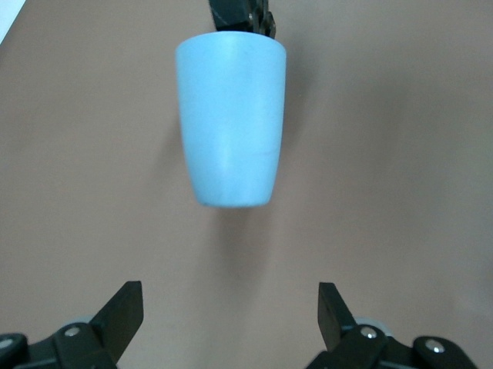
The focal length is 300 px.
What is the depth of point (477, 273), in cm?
47.9
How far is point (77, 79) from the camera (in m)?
0.50
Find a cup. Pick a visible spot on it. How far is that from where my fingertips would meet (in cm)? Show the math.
Where the fingertips would meet: at (230, 300), depth: about 16.4 cm
Cup: at (229, 71), depth: about 19.9 cm
Forward = object depth - fingertip depth = 19.9 - 16.4 = 3.5 cm
Right of the fingertips: about -0.2 cm
Down from the fingertips: about -14.1 cm
Total distance = sqrt(forward^2 + right^2 + down^2) = sqrt(3.5^2 + (-0.2)^2 + (-14.1)^2) = 14.5 cm
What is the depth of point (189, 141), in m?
0.22
